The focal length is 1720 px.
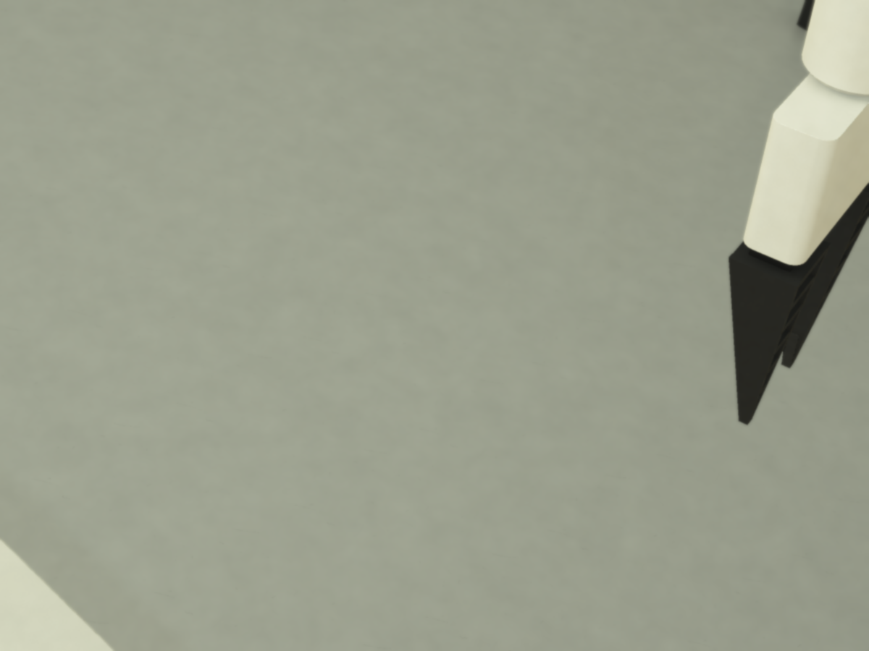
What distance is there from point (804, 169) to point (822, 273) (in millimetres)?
123

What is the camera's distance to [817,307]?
761mm

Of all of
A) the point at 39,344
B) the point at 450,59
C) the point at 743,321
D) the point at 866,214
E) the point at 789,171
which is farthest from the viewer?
the point at 450,59

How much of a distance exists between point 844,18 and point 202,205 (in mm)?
2187

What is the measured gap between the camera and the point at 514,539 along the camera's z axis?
7.569ft

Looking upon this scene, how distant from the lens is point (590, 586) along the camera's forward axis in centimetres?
226.5

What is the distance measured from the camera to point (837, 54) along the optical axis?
0.639 metres

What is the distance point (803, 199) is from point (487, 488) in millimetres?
1751

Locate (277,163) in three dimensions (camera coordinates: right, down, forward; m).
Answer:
(-0.262, -0.272, 2.877)

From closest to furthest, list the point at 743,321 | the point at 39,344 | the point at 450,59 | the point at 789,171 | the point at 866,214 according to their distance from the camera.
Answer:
the point at 789,171, the point at 743,321, the point at 866,214, the point at 39,344, the point at 450,59

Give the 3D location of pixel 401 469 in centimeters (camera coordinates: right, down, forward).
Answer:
(-4.5, 19.9, 237.3)

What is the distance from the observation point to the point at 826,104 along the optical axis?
2.112ft

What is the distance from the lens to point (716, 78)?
10.971 feet

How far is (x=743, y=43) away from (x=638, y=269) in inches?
33.63

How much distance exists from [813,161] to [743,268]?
0.196 ft

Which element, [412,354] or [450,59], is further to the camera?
[450,59]

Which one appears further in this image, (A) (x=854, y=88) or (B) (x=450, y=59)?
(B) (x=450, y=59)

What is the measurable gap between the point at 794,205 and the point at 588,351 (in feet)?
6.542

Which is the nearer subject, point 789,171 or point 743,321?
point 789,171

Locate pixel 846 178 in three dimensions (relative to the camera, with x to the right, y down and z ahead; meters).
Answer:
(0.160, -0.057, 0.669)

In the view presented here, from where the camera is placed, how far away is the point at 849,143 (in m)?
0.647

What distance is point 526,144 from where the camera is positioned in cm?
305.1

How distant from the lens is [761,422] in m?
2.581
